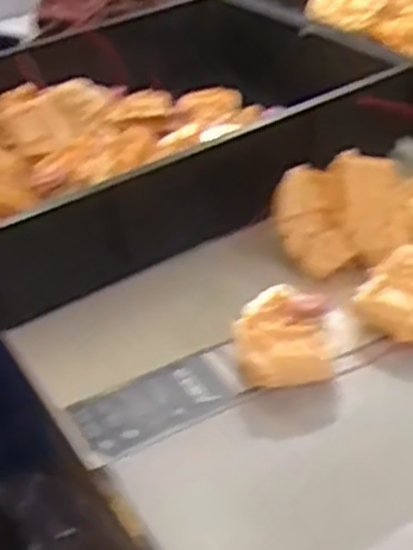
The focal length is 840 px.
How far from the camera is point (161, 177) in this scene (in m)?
0.725

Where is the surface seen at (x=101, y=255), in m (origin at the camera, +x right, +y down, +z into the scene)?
(-0.090, -0.016, 0.732)

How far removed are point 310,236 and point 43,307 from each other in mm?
237

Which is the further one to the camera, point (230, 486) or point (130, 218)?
point (130, 218)

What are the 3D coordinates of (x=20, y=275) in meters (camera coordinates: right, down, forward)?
(-0.151, 0.001, 0.692)

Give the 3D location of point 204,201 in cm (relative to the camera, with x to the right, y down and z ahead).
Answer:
(-0.2, -6.5, 75.9)

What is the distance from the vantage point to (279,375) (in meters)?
0.605

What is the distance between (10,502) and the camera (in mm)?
938

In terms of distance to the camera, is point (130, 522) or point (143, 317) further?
point (143, 317)

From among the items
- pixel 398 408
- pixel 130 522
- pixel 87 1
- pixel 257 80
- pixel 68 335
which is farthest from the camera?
pixel 87 1

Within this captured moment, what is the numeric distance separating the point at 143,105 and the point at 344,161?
1.062 feet

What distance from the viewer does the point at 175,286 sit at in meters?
0.738

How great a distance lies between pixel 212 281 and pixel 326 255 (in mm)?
102

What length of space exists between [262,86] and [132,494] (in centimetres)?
58.4

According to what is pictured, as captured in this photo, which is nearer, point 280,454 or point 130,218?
point 280,454

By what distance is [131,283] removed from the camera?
752 mm

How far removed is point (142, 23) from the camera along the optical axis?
1014 mm

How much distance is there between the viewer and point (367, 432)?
58.9 centimetres

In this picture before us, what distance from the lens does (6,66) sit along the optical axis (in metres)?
0.889

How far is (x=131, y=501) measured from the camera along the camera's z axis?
21.71 inches

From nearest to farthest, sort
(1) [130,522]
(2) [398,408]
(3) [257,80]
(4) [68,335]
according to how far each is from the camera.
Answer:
(1) [130,522]
(2) [398,408]
(4) [68,335]
(3) [257,80]

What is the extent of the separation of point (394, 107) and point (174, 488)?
46.1cm

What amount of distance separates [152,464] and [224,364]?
114mm
